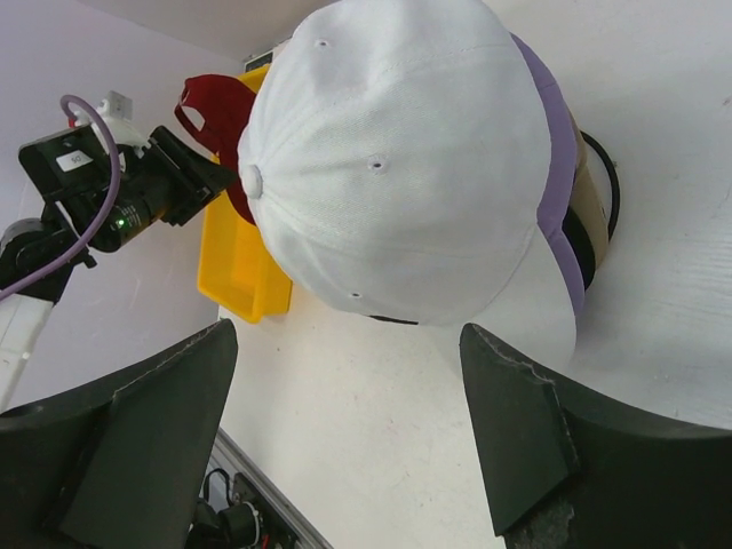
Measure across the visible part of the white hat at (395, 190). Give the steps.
Real size ~ 14.6 cm
Edges: (252, 210), (548, 170)
Size in the image = sqrt((548 - 252)**2 + (210 - 170)**2) = 299 px
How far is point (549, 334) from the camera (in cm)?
28.1
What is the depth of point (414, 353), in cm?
48.3
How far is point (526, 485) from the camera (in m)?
0.087
